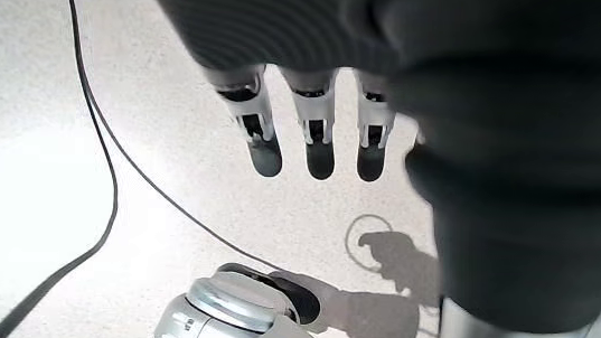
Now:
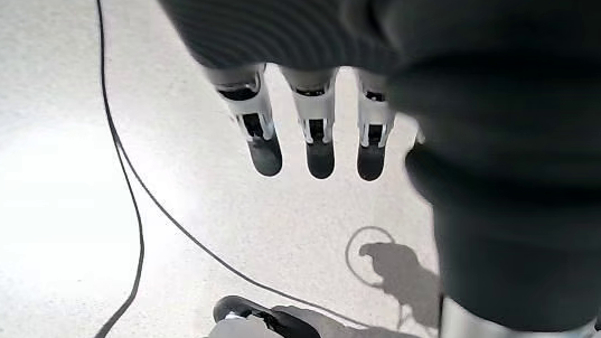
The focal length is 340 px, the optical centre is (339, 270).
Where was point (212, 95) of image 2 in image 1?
[191, 68]
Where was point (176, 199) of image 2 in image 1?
[165, 174]
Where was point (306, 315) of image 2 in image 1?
[303, 280]
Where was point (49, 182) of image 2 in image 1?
[39, 165]
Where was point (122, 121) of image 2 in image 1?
[104, 99]
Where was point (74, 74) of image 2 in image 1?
[52, 55]
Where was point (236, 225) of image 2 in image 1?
[227, 197]
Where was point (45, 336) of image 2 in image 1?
[52, 315]
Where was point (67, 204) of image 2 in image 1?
[59, 185]
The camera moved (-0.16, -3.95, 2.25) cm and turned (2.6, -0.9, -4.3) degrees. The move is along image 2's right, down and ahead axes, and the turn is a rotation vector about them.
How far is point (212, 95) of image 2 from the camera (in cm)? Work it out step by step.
Same point in image 1: (191, 68)
Lens distortion: small
With the camera's turn undone = (191, 68) rotated by (-2.6, 0.9, 4.3) degrees = (215, 80)
Shift in y = 80 − 95 = -15 px
Pixels from centre = 80 − 270 = -190 px
Depth = (focal length × move down − pixels from centre × move ahead) / shift = (340 × (-3.95) − (-190) × 2.25) / (-15) = (-1343 − (-427.5)) / (-15) = -915.5 / (-15) = 61.0 cm
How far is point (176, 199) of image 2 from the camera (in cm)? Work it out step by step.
Same point in image 1: (165, 174)
Lens distortion: small
With the camera's turn undone = (165, 174) rotated by (-2.6, 0.9, 4.3) degrees = (181, 179)
Shift in y = 179 − 199 = -20 px
Pixels from centre = 179 − 270 = -91 px
Depth = (focal length × move down − pixels from centre × move ahead) / shift = (340 × (-3.95) − (-91) × 2.25) / (-20) = (-1343 − (-204.75)) / (-20) = -1138.25 / (-20) = 56.9 cm
